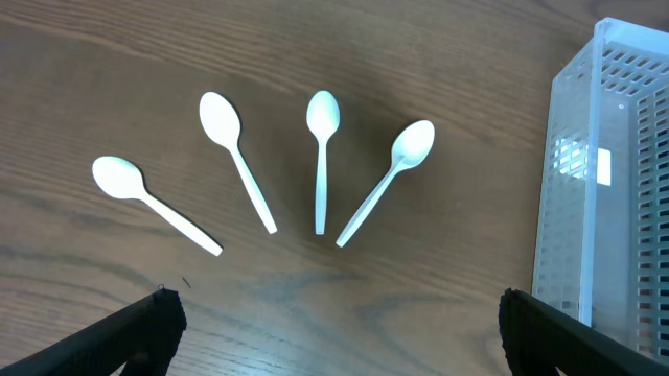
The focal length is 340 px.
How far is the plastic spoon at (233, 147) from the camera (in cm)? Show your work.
Actual span ≈ 16.9 cm
Edge pixels: (206, 93), (275, 231)
Apparent span = √((275 − 206)² + (231 − 93)²) = 154 px
Distance = focal length × actual span ÷ apparent span = 340 × 16.9 ÷ 154 = 37.3 cm
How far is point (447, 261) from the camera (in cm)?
35.1
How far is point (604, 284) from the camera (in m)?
0.35
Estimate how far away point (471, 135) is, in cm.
39.5
